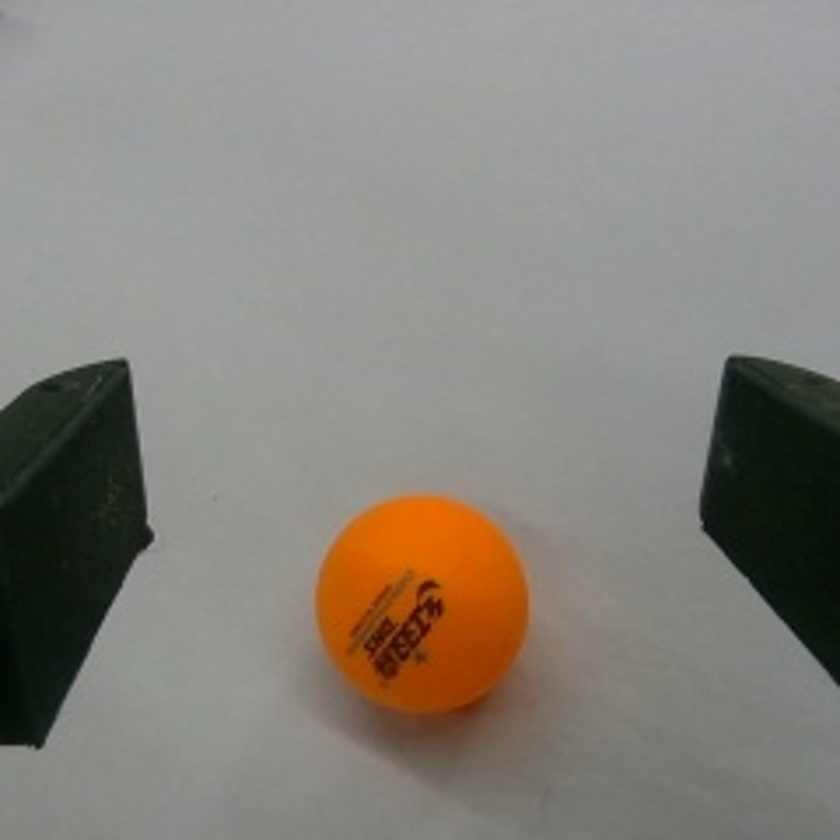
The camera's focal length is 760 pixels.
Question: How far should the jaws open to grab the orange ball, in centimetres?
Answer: ~3.8 centimeters

